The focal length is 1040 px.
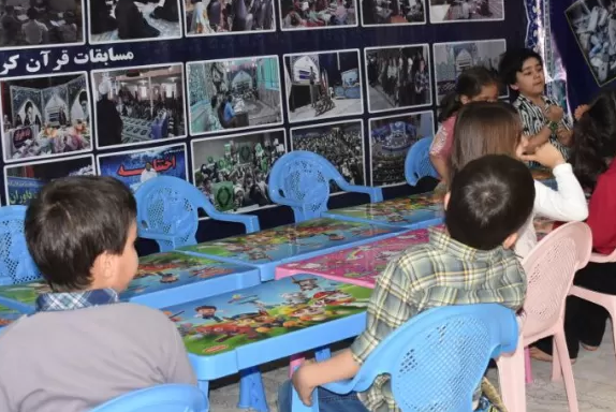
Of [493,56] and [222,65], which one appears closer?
[222,65]

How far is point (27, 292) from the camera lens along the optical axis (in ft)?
11.6

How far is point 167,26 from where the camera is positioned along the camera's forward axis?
19.0ft

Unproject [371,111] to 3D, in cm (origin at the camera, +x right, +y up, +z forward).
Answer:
(42, 63, 687)

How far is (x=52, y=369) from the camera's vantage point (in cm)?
220

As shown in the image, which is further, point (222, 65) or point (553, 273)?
point (222, 65)

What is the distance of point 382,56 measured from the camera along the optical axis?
22.5 feet

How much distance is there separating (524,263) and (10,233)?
7.16ft

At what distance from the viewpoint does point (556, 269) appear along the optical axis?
3.56 m

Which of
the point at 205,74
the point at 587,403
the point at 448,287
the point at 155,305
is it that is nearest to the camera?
the point at 448,287

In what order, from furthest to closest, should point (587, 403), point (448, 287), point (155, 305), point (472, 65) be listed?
point (472, 65) > point (587, 403) > point (155, 305) > point (448, 287)

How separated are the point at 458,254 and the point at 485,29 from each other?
5068mm

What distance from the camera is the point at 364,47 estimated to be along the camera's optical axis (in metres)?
6.76

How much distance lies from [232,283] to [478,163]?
124 cm

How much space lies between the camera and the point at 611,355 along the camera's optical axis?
459 cm

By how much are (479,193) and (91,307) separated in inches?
39.1

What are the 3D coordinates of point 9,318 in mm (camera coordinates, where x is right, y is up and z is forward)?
(-922, -345, 3256)

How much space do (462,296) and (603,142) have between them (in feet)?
6.45

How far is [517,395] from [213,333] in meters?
1.18

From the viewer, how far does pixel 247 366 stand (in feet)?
9.18

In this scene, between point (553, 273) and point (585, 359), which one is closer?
point (553, 273)

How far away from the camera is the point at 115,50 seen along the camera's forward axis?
5.61 m

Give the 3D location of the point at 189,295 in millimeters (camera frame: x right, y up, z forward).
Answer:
(-390, -294, 3457)
